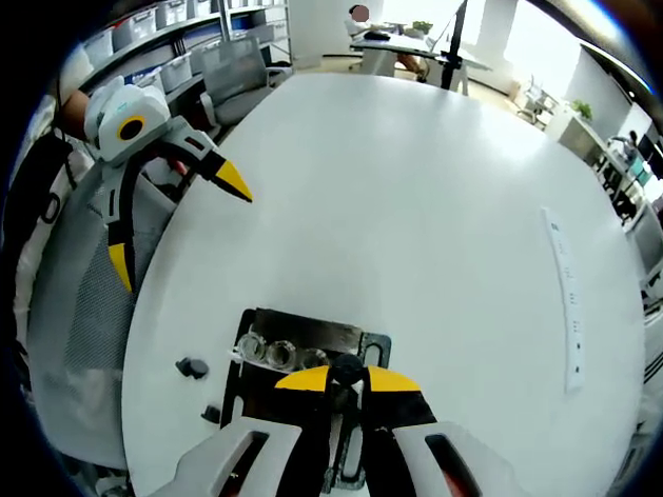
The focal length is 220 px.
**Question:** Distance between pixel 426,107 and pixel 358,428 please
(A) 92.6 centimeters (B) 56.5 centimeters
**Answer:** B

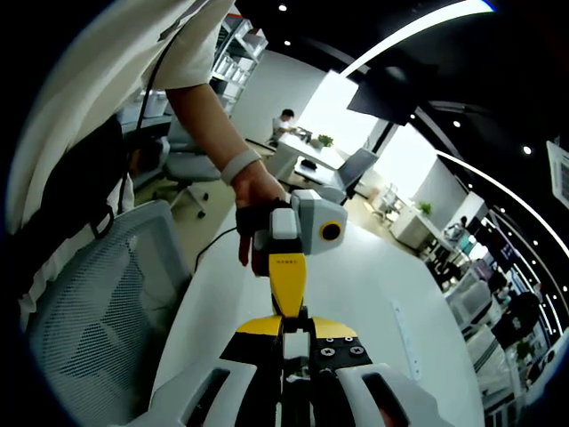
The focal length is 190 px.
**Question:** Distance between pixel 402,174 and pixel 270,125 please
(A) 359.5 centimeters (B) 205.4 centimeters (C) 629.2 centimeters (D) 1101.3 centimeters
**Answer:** A

